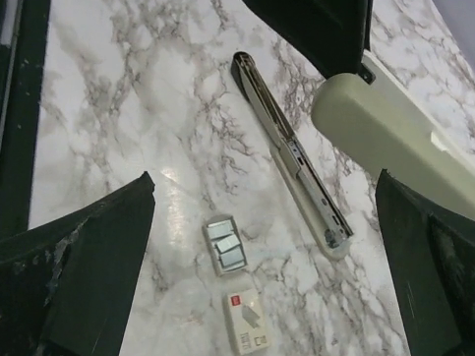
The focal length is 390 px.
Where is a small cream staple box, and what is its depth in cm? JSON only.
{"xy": [243, 307], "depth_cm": 35.8}
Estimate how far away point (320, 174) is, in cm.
48.7
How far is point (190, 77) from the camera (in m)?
0.500
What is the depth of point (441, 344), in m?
0.091
